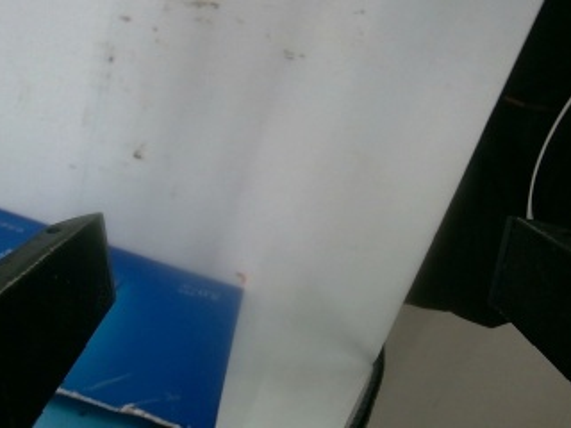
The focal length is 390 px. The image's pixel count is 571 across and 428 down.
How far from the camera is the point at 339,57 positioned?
295 mm

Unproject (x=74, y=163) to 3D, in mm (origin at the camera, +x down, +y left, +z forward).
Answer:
(-43, 177, 313)

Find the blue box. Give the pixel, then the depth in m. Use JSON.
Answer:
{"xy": [152, 329], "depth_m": 0.246}

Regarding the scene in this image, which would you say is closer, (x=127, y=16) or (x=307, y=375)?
(x=127, y=16)

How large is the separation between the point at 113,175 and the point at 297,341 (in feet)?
0.728

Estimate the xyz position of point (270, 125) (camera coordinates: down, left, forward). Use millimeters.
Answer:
(-70, 13, 308)

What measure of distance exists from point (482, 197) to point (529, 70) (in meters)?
0.127

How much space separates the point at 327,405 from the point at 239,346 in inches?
4.26

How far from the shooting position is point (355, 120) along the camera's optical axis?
12.12 inches

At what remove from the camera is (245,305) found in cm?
35.3

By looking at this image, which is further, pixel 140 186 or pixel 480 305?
pixel 480 305

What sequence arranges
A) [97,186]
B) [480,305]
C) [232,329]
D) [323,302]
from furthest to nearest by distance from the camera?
[480,305], [323,302], [97,186], [232,329]

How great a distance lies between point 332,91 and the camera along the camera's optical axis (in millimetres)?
302

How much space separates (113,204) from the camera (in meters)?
0.324

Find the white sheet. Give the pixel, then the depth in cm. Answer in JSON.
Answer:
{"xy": [241, 134], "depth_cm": 30.9}

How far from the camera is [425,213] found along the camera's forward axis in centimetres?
33.0

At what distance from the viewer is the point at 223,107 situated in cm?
30.3

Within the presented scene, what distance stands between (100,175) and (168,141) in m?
0.066

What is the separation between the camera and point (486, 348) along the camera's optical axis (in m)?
1.117
